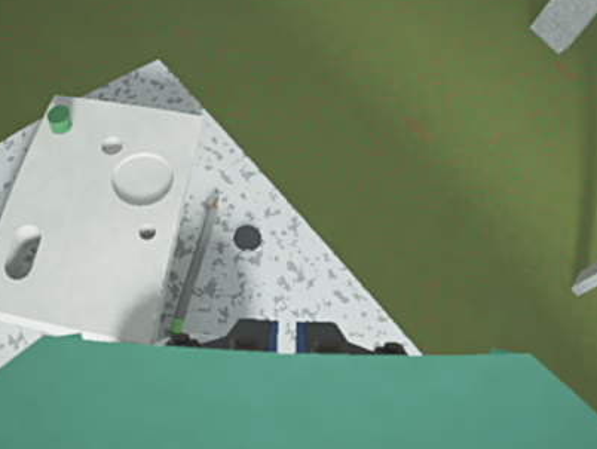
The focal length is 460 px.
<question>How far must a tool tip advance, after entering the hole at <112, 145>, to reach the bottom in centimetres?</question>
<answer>1</answer>
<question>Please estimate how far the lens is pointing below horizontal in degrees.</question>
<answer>60</answer>
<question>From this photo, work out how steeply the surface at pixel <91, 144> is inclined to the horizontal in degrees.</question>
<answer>0</answer>
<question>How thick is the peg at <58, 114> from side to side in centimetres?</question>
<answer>2</answer>
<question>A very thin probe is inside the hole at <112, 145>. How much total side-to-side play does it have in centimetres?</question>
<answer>2</answer>
